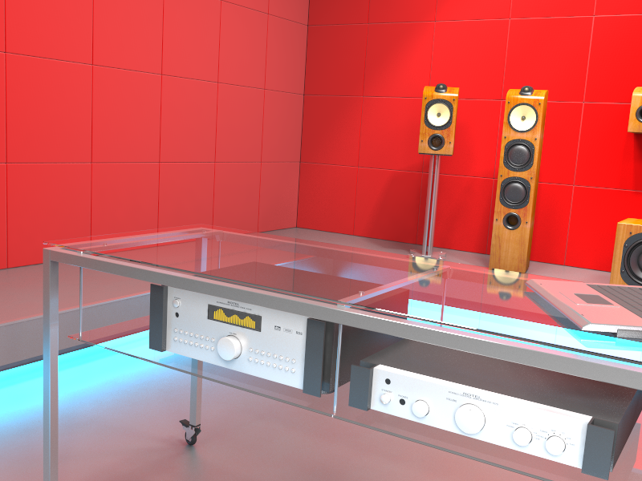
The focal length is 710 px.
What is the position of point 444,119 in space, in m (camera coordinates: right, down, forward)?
(0.73, -0.72, 4.22)

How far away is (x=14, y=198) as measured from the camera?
3.34 meters

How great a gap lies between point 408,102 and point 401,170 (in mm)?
466

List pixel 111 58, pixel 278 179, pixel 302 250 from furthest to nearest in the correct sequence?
pixel 278 179, pixel 111 58, pixel 302 250

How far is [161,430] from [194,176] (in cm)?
238

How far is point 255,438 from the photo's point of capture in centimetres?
226

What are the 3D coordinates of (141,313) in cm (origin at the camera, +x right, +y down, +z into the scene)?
(-77, 31, 304)

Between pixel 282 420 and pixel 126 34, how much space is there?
7.82 ft

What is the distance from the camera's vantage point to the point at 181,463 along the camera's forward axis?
2.06 m

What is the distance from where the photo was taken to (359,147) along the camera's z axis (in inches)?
202

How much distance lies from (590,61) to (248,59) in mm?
2130

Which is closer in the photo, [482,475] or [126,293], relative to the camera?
[482,475]

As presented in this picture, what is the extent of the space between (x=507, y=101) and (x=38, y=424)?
2.94 m

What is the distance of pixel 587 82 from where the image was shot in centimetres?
429

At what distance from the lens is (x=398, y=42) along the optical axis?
4.89m

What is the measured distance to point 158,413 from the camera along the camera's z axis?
2.41 meters

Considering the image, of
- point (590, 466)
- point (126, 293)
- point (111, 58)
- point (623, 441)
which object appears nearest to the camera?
point (590, 466)

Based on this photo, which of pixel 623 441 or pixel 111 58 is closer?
pixel 623 441

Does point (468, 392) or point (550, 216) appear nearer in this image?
point (468, 392)

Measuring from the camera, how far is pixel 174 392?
8.55 feet

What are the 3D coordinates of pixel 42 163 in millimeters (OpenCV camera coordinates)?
(-1359, -378, 3457)

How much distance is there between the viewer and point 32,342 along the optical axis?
8.46 feet

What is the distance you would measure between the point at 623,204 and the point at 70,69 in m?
3.19
